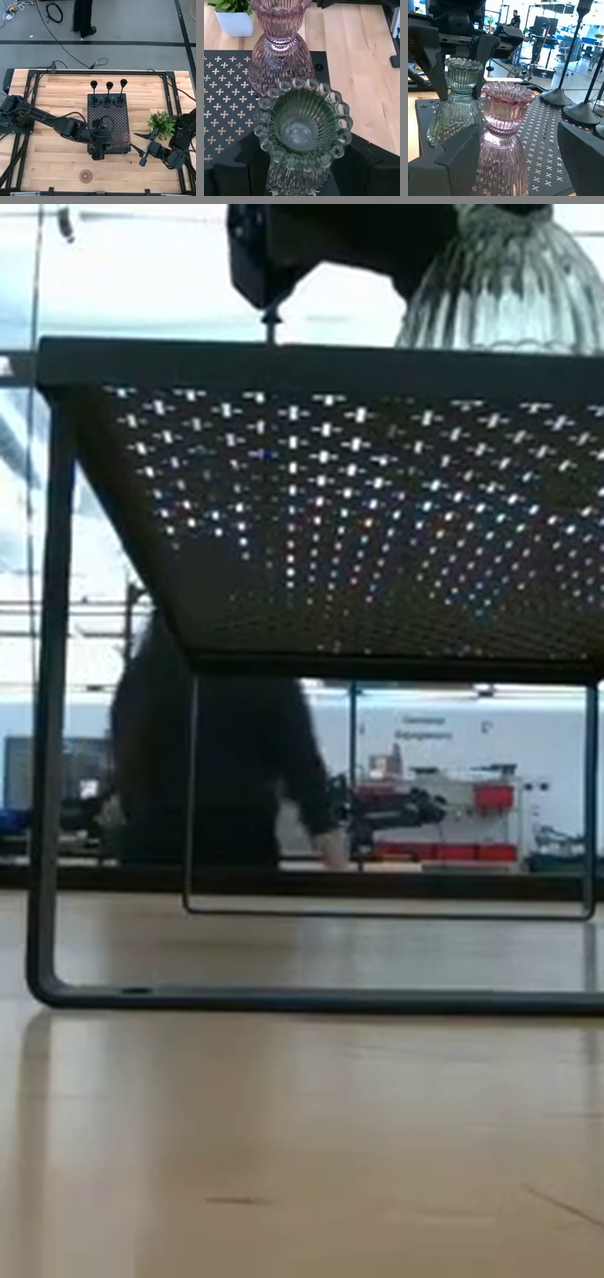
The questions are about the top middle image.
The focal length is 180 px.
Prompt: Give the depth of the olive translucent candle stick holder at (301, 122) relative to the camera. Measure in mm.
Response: approximately 75 millimetres

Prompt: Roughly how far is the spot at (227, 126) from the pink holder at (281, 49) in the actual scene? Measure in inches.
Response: approximately 3.3 inches

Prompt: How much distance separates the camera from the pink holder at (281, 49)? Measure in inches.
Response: approximately 5.1 inches

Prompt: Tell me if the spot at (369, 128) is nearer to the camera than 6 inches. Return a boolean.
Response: false

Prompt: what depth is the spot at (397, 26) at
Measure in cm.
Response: approximately 41.1 centimetres

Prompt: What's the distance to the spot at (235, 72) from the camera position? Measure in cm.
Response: approximately 17.6 centimetres

